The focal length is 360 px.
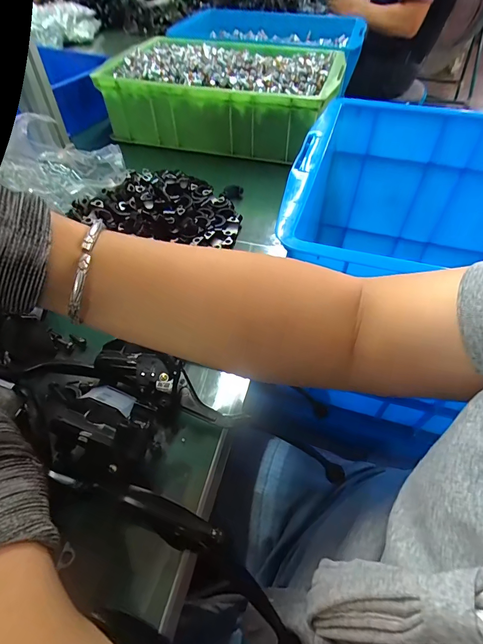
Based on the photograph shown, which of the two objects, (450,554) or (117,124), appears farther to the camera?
(117,124)

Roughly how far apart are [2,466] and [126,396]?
0.393 feet

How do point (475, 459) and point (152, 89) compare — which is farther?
point (152, 89)

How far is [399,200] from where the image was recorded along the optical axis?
61.3 cm

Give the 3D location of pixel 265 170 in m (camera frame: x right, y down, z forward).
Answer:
(0.043, -0.271, 0.637)

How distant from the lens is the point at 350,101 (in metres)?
0.506

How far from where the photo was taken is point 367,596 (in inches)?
6.30

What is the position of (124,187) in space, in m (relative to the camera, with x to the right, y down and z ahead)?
(-0.169, -0.192, 0.511)

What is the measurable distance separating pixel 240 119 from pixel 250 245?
232 mm

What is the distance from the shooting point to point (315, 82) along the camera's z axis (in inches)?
21.12

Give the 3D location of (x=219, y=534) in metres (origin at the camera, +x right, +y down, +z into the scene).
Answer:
(-0.016, 0.150, 0.251)

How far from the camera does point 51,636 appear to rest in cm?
16.6

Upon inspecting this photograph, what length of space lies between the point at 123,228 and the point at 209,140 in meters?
0.250

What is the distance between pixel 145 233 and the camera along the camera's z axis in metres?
0.473

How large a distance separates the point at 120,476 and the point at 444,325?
9.91 inches

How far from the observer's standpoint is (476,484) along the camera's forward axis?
0.168 metres

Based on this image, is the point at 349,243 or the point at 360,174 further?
the point at 349,243

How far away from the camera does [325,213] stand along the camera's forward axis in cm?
65.3

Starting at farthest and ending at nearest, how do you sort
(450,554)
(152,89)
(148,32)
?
(148,32)
(152,89)
(450,554)

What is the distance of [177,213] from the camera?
19.17 inches

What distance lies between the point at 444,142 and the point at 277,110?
0.820 ft

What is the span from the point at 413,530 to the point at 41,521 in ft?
0.651

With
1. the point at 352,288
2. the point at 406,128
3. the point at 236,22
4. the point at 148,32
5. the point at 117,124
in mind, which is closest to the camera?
the point at 352,288
